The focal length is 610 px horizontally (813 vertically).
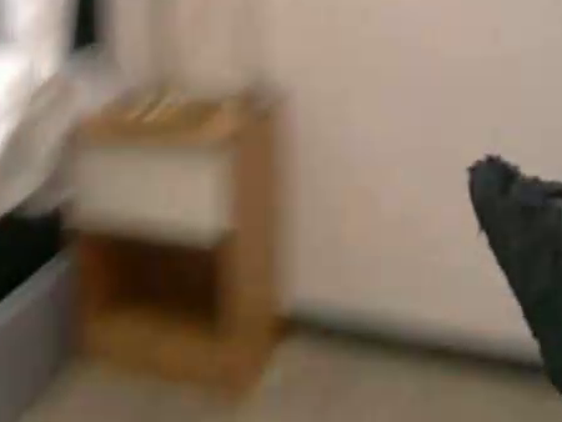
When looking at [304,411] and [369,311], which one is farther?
[369,311]

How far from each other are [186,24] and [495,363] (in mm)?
923

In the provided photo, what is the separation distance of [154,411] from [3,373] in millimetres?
312

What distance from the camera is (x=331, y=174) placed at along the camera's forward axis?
4.810 feet

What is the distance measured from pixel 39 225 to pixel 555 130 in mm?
1068

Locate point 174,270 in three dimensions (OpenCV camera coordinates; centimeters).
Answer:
(-27.1, 11.2, 150.6)

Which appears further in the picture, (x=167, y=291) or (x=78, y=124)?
(x=167, y=291)

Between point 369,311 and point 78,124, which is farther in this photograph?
point 369,311

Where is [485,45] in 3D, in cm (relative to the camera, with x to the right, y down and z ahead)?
(40.0, -25.2, 131.6)

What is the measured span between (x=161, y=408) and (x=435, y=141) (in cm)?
72.0

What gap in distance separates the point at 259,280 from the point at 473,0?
61.5 centimetres

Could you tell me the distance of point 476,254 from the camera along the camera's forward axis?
139.7 centimetres

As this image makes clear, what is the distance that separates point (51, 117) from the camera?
1.308 meters

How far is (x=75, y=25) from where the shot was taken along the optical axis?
147.8cm

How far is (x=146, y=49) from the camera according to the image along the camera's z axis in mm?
1551

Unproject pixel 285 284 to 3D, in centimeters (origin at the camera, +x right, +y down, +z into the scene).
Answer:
(0.3, 13.5, 153.8)

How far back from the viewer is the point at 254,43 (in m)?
1.471

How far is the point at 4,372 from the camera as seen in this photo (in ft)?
3.703

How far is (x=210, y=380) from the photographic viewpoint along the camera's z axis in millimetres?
1296

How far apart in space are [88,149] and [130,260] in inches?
12.03

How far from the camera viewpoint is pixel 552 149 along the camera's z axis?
4.315ft
